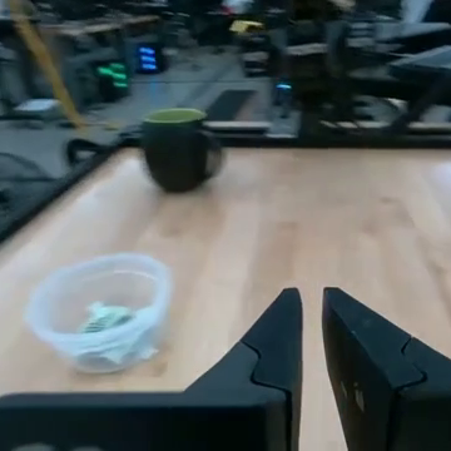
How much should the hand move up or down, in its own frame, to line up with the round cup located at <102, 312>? down: 5.3 inches
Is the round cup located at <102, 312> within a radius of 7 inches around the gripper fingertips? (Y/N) N
